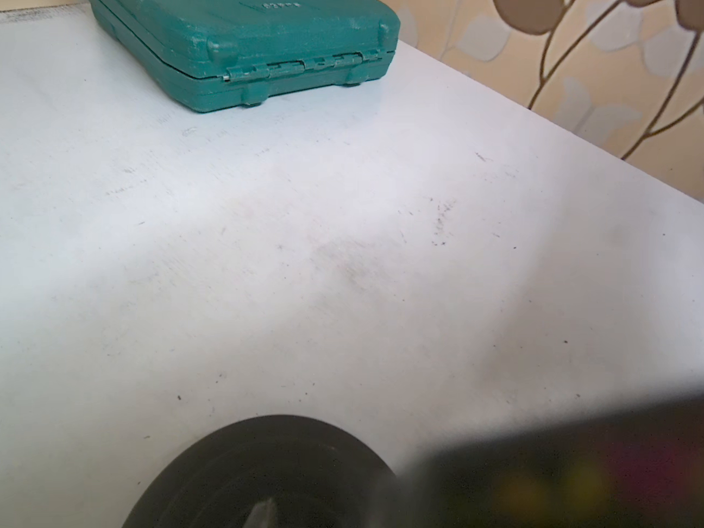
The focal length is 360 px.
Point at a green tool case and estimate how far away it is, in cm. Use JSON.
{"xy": [231, 47], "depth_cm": 26.2}
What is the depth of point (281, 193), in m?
0.254
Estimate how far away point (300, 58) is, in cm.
30.8
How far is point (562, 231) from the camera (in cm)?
30.3
